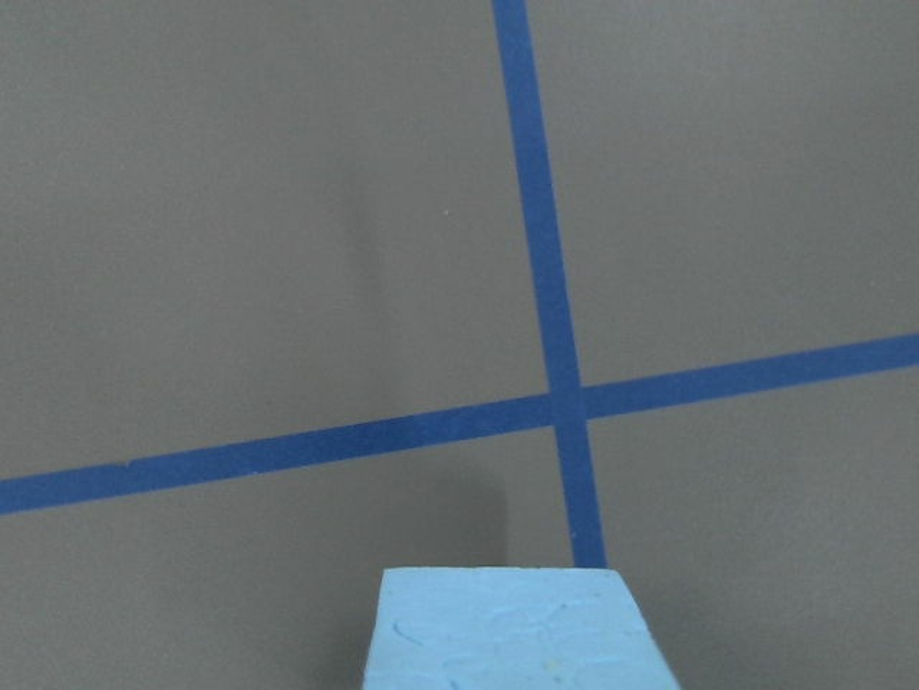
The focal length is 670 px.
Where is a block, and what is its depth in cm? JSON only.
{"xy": [457, 628], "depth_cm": 13.7}
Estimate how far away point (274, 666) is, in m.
0.20
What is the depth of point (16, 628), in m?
0.20
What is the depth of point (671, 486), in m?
0.21
